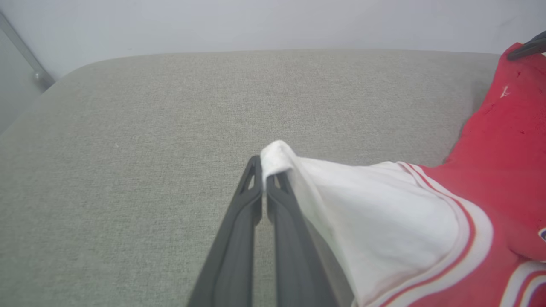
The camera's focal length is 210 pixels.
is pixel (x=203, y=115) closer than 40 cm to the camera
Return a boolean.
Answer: true
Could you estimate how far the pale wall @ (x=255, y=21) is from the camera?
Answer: about 54.4 cm
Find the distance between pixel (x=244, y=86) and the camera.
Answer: about 29.7 cm
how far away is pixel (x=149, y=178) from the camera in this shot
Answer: about 19.7 cm
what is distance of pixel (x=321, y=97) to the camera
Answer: about 27.9 cm
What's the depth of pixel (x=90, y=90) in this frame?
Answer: about 30.4 cm
